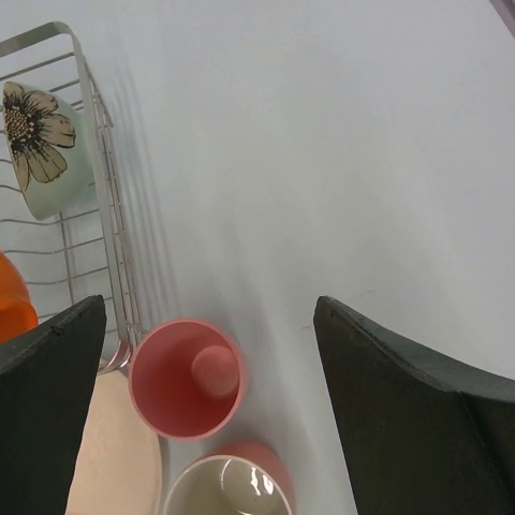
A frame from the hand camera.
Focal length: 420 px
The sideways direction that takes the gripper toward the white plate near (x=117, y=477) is left.
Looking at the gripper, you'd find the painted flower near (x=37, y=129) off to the left in this shot.
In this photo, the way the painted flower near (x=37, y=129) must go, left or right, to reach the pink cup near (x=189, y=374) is right.
